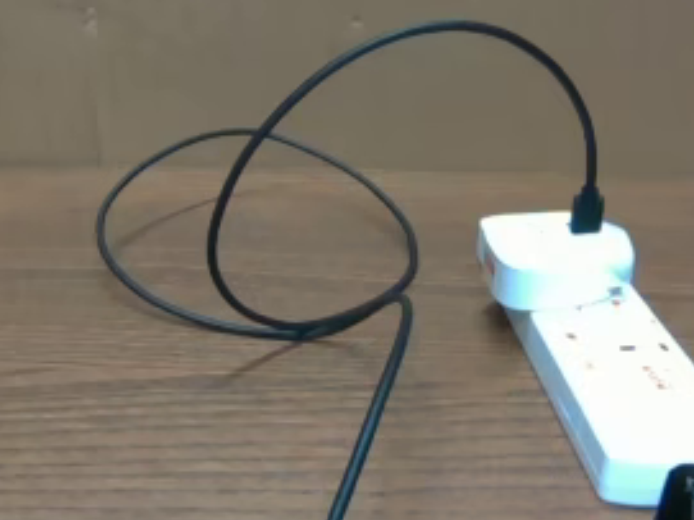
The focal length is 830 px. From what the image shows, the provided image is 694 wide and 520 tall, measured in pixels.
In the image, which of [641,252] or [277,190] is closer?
[641,252]

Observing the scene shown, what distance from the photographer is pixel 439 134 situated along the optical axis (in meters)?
0.62

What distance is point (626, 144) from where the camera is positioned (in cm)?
62.3

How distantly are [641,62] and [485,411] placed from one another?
318 millimetres

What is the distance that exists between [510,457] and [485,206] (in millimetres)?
241

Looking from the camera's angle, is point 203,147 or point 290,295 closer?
point 290,295

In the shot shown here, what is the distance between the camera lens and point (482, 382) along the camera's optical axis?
0.41 m

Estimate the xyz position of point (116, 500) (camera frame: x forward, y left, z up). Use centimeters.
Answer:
(33.6, 9.4, -9.8)

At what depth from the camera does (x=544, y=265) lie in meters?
0.42

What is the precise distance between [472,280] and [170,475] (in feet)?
0.72

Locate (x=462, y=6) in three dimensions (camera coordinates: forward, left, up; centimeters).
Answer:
(57.1, -7.8, 17.4)

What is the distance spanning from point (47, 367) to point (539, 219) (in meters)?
0.27

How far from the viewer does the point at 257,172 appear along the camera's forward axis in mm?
617

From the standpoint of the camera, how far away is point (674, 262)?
518 millimetres

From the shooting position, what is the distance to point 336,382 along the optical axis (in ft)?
1.34

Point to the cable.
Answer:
[367, 434]

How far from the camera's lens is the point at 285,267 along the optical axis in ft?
1.64

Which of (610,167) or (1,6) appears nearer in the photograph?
(1,6)
